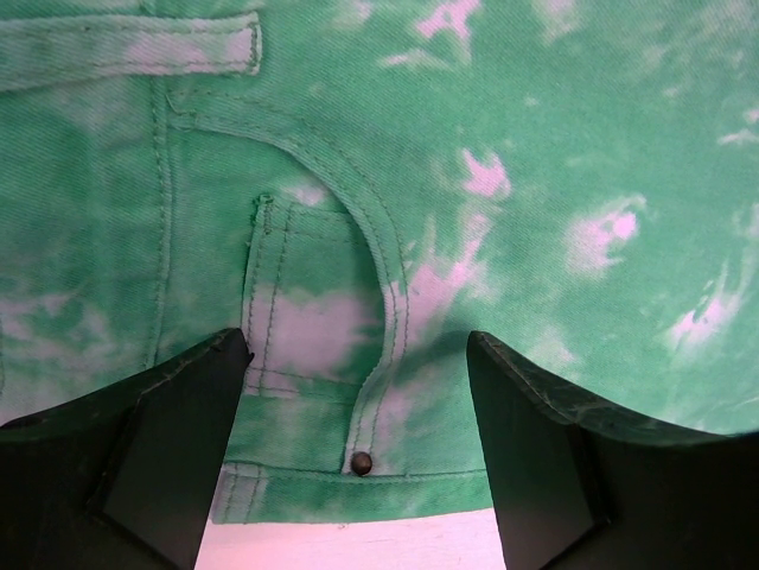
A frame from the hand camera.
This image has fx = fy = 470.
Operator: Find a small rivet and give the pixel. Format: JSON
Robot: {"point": [361, 463]}
